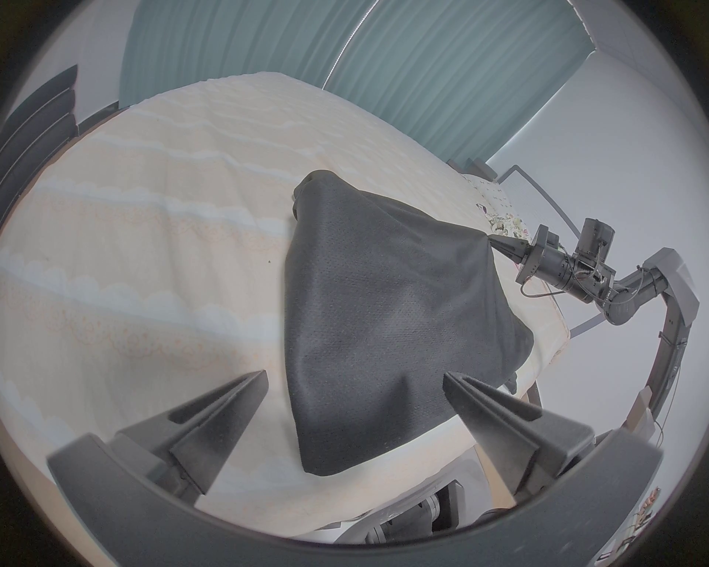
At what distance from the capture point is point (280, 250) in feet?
0.409

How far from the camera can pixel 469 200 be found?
2.441 feet

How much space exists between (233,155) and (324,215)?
0.455 feet

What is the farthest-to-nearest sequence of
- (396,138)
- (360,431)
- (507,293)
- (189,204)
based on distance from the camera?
(396,138) → (507,293) → (189,204) → (360,431)

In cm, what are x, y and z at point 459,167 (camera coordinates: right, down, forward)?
(106.0, -114.9, 157.2)

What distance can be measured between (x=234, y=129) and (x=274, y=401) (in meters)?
0.291

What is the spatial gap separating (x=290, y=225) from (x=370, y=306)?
0.286 feet

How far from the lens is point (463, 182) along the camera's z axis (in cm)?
108.7

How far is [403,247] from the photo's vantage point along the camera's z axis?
0.146 meters

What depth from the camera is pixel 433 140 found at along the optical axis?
141.1cm

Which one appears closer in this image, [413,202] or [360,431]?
[360,431]

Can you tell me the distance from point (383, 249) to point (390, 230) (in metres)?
0.021

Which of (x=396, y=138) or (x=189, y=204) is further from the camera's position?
(x=396, y=138)

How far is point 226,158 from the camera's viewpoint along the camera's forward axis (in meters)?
0.145

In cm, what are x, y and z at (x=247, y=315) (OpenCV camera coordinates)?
(-5.6, 1.7, 9.3)

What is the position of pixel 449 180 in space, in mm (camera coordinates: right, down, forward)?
(438, -465, 747)

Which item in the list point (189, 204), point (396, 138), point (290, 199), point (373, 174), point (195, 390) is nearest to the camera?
point (195, 390)

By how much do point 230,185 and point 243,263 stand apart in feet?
0.264

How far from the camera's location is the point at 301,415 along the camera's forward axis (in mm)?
79

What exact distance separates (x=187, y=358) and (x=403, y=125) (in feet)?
6.093

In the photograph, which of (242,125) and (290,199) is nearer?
(290,199)

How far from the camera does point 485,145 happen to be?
144.9cm

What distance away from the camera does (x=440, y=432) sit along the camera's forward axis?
113mm
